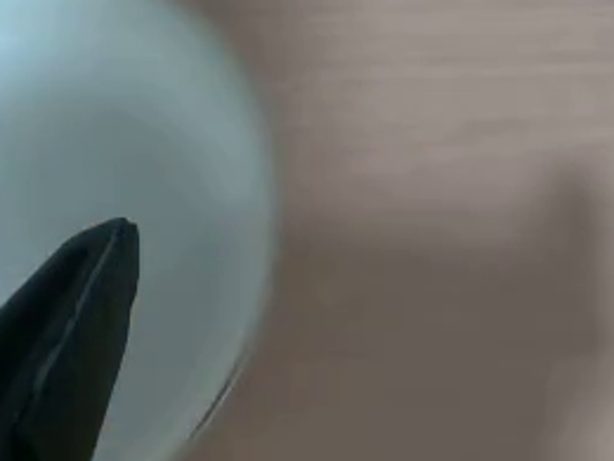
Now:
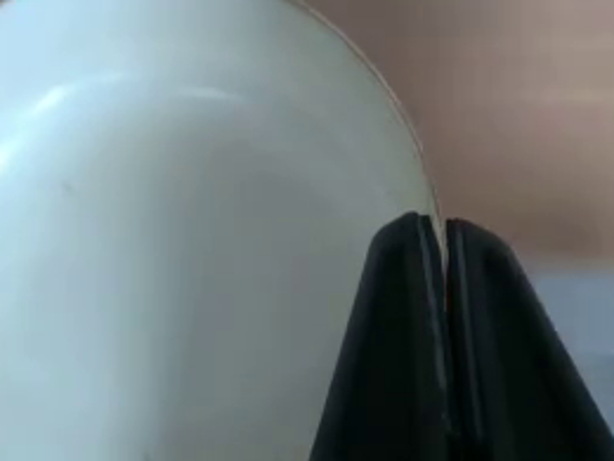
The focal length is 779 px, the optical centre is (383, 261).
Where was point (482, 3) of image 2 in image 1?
[364, 311]
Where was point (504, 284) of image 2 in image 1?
on the gripper
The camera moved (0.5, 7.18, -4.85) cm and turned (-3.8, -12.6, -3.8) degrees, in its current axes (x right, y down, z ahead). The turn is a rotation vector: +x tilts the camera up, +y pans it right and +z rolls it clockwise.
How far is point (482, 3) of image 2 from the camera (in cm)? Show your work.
Same point in image 1: (364, 311)
Lens distortion: small
With the camera's turn undone = (364, 311) rotated by (3.8, 12.6, 3.8) degrees = (535, 264)
Parallax in y = 264 − 3 = 261 px
Pixels from centre = 264 − 261 = 3 px
Depth = (focal length × move down − pixels from centre × move ahead) ÷ parallax = (779 × 7.18 − 3 × (-4.85)) ÷ 261 = (5593.22 − (-14.55)) ÷ 261 = 5607.77 ÷ 261 = 21.5 cm
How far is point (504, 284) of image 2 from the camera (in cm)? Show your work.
Same point in image 1: it moves with the camera, so can't triangulate
Depth by eye ≈ 10.5 cm
